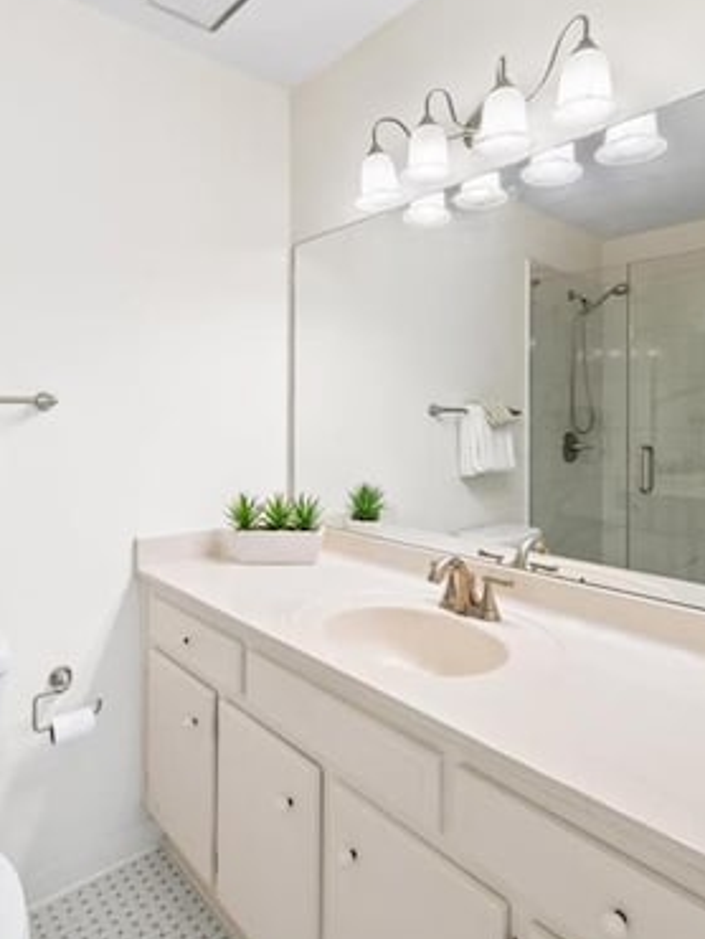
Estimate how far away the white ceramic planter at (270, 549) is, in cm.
180.7
